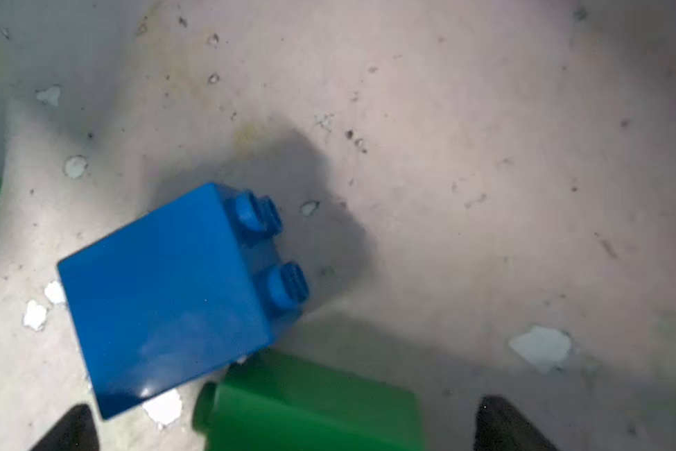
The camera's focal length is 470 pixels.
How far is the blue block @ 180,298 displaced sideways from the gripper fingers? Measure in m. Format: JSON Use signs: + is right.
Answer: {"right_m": -0.018}
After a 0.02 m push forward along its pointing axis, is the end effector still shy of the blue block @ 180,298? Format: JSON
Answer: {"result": false}
